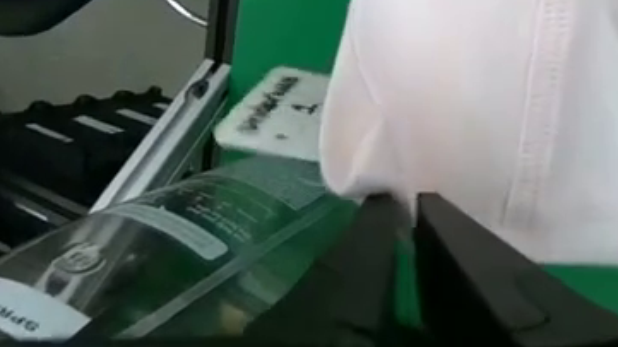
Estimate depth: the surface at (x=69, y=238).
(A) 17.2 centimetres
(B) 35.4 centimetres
(A)
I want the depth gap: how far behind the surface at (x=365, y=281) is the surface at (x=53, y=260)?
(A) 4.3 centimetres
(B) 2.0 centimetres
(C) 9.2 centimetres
(C)
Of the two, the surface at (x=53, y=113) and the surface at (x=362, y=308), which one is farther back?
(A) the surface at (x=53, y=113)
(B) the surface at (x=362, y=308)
(A)
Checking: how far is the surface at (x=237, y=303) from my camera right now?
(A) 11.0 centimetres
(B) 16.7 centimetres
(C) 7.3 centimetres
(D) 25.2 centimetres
(B)
